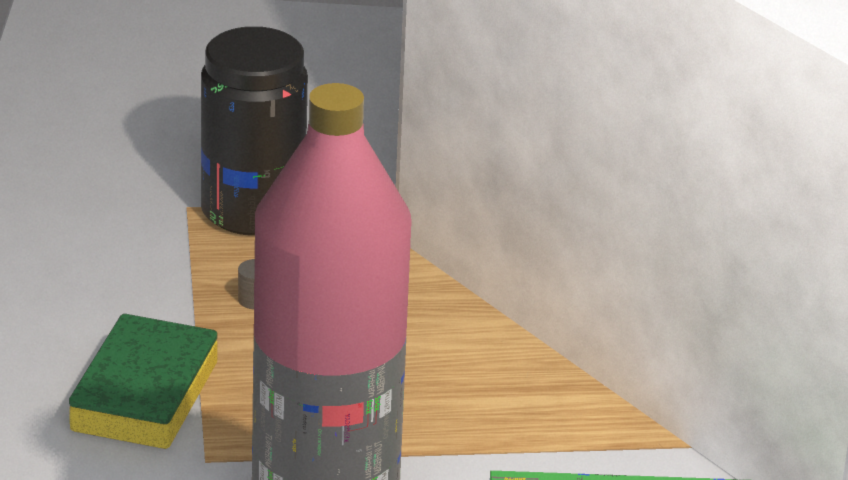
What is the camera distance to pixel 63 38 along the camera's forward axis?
2.390 meters

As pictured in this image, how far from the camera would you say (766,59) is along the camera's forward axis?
1805 millimetres

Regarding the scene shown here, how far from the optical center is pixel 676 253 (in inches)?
75.95

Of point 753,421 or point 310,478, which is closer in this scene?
point 310,478

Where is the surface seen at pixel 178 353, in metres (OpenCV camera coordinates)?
(-0.157, 0.072, 2.000)

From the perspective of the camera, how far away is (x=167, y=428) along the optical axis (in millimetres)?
1947

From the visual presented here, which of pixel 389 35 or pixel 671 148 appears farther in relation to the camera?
pixel 389 35

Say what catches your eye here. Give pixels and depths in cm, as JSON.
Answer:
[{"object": "jar", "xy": [248, 120], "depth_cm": 210.9}, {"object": "bottle", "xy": [330, 306], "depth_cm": 174.1}]

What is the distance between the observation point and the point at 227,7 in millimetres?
2441

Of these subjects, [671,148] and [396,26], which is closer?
[671,148]

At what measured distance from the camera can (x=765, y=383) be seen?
190.2cm

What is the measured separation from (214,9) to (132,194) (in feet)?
0.907

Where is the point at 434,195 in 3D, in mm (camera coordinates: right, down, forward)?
(7, -30, 2117)

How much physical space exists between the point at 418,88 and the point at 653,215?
230 millimetres

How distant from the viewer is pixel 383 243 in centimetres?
173.3

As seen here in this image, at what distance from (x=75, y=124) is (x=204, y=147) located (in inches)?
6.86

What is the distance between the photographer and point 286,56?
6.935 ft

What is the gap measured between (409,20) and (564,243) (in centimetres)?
18.7
